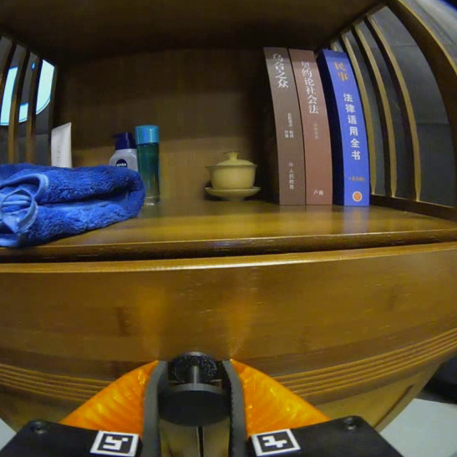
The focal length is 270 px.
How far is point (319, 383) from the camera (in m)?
0.138
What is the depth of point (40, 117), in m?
0.378
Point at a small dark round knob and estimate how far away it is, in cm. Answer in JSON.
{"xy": [193, 369], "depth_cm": 12.2}
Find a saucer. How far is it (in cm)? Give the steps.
Location: (233, 195)
Edges: (207, 193), (255, 193)
Apparent span = 255 - 207 = 48 px
Physical span ≈ 7.1 cm
Depth = focal length · physical span / apparent span = 270 · 7.1 / 48 = 39.9 cm
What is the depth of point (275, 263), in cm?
12.2
